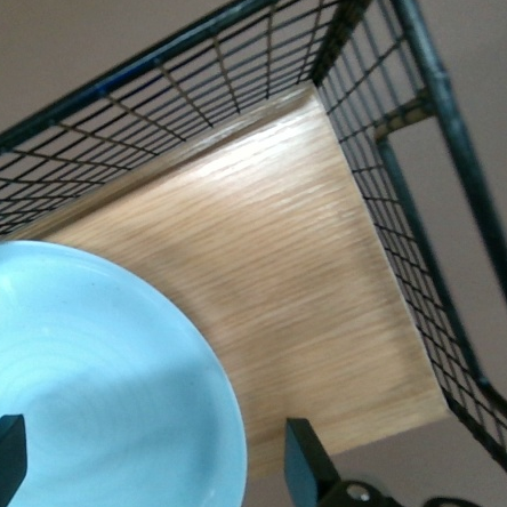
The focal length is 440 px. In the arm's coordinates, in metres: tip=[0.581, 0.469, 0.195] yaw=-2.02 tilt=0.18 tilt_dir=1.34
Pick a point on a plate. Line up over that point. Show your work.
Plate: at (49, 370)
Spot straight below the gripper: (175, 394)
Error right in the image ~ -0.060 m
Error up in the image ~ 0.007 m
Image right, in the arm's axes = (cos(yaw), sin(yaw)) = (cos(-2.02), sin(-2.02)) = (-0.434, -0.901)
Image up, in the arm's axes = (-sin(yaw), cos(yaw)) = (0.901, -0.434)
Move = error right * image right + error up * image up = -0.060 * (-0.434, -0.901) + 0.007 * (0.901, -0.434) = (0.032, 0.051) m
Goal = tip + move = (0.581, 0.469) + (0.032, 0.051) = (0.613, 0.520) m
Length of the move = sqrt(0.032**2 + 0.051**2) = 0.060 m
Lined up before the move (within 0.02 m)? 0.060 >= 0.02, so no
